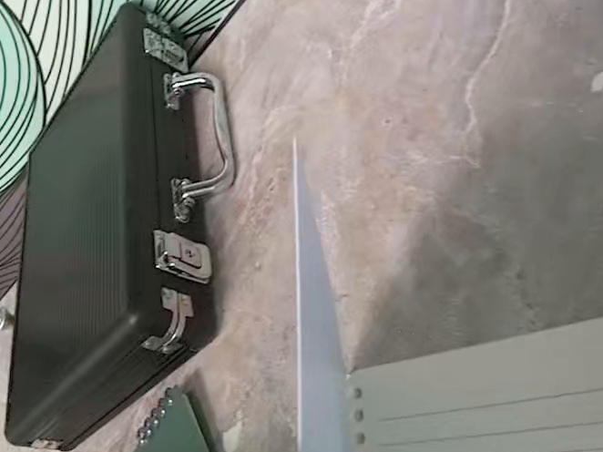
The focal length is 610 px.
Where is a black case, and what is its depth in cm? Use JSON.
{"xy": [97, 300], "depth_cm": 39.1}
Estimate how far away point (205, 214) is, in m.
0.44
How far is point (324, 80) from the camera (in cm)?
37.5
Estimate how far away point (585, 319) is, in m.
0.22
